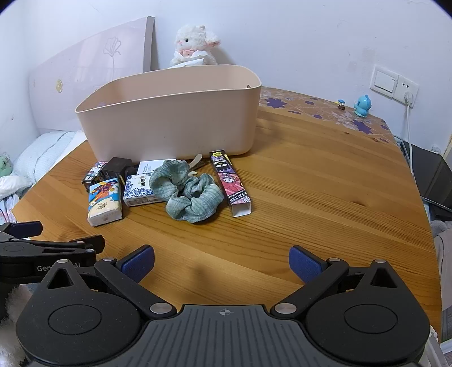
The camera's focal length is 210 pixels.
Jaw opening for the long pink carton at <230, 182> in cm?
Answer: approx. 2.6 centimetres
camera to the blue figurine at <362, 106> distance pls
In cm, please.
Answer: approx. 48.7 centimetres
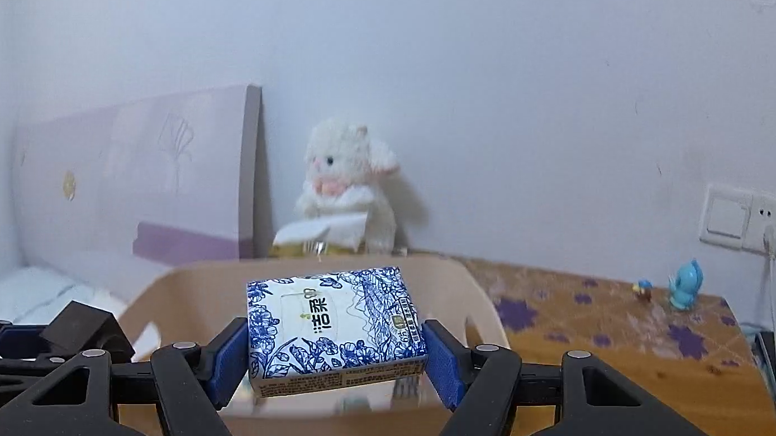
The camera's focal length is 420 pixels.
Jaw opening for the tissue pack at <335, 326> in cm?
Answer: approx. 5.6 centimetres
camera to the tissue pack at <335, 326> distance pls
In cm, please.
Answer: approx. 13.4 centimetres
